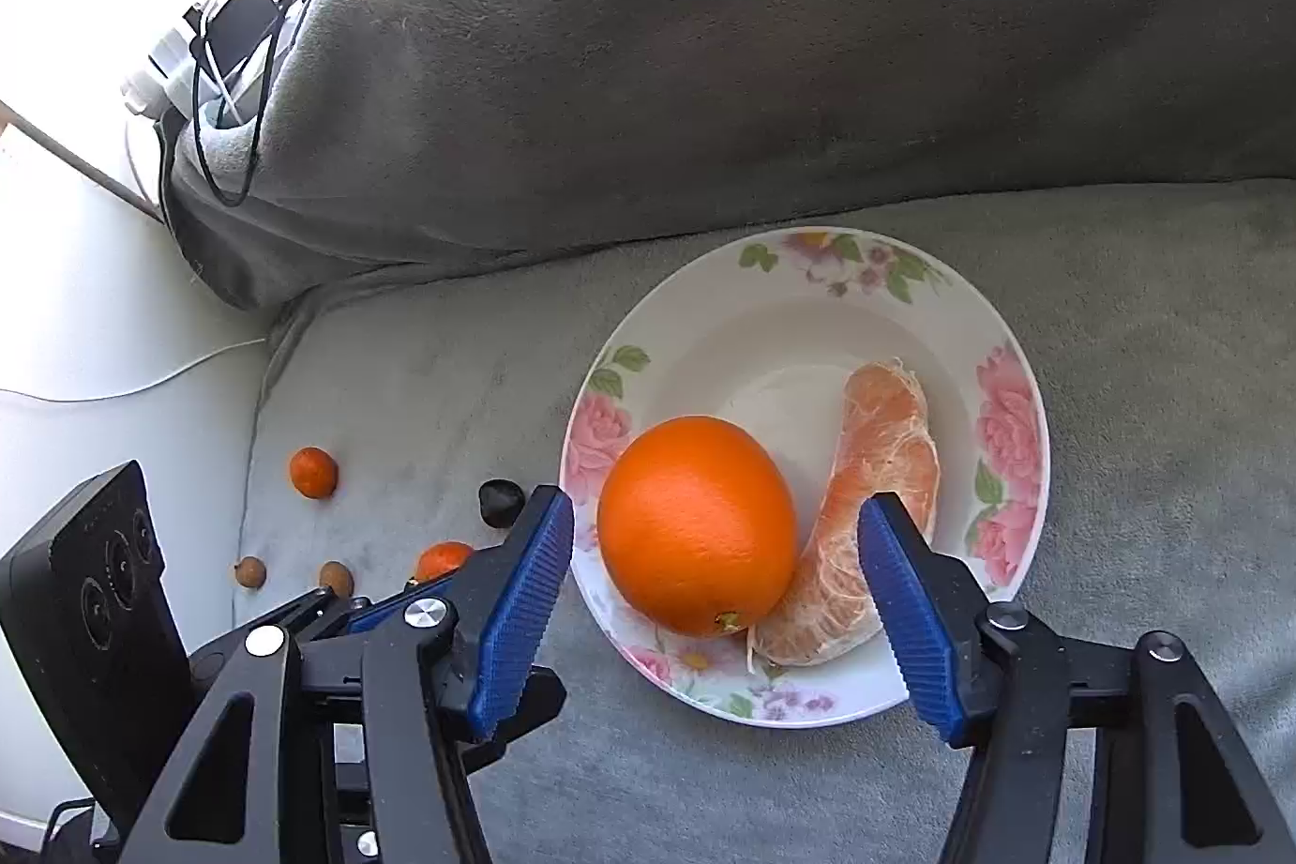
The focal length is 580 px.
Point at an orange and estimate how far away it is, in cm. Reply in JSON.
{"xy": [694, 504], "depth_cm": 16.5}
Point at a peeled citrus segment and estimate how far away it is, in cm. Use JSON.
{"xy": [886, 453], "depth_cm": 17.7}
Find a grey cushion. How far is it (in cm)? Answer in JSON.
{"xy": [751, 842], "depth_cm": 16.4}
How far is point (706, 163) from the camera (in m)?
0.24
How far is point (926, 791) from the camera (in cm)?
15.0
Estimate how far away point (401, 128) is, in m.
0.20
